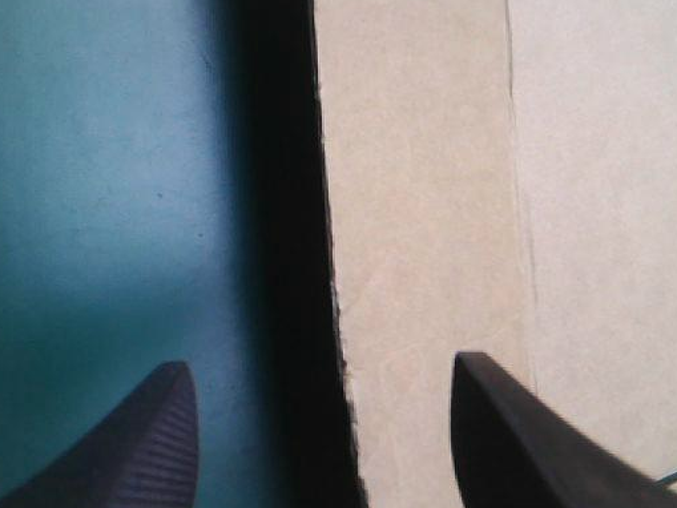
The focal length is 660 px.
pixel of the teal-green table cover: (x=56, y=184)
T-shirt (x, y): T-shirt not found
